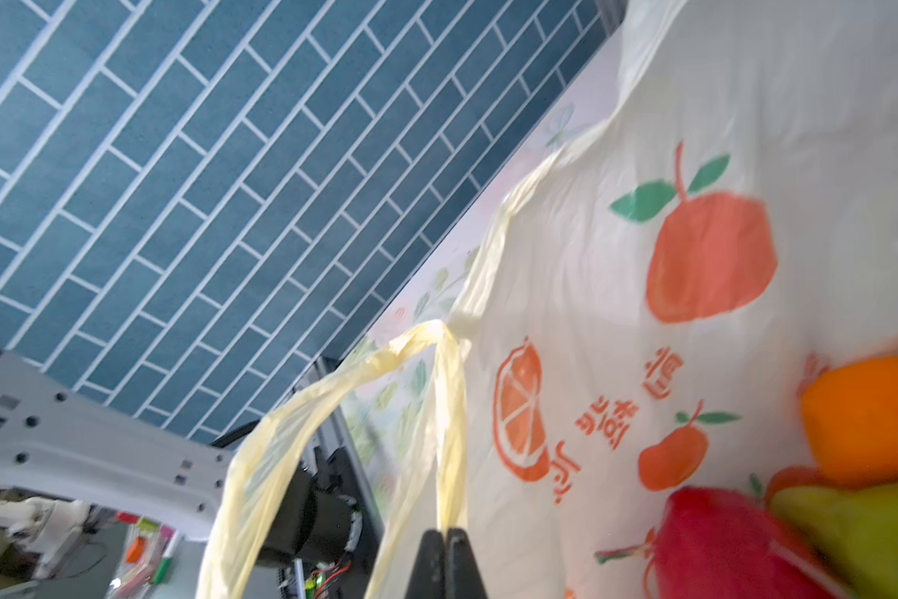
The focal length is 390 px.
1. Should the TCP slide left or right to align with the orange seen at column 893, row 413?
right
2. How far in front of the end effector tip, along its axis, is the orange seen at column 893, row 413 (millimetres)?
71
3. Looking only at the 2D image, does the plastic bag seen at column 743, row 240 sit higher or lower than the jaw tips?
higher
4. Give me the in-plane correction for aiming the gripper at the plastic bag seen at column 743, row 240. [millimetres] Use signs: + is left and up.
-132, 44
